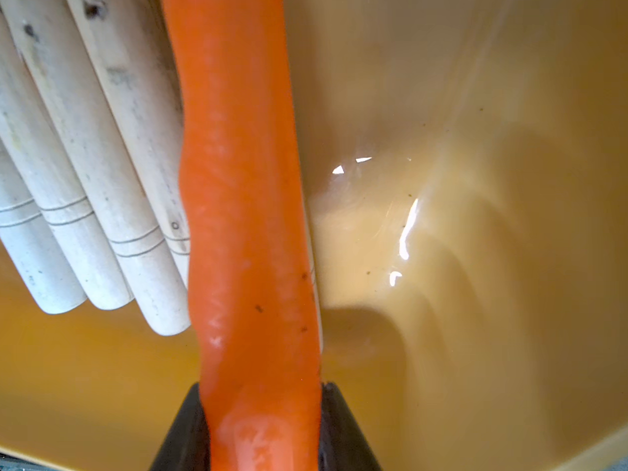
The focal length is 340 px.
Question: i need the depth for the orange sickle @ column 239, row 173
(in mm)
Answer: 66 mm

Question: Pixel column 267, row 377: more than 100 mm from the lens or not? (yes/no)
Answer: no

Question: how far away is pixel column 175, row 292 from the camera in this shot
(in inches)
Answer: 5.3 in

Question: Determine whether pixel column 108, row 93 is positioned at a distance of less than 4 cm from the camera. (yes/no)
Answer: no

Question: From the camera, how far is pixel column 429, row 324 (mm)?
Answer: 142 mm

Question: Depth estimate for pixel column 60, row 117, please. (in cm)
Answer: 9.3 cm

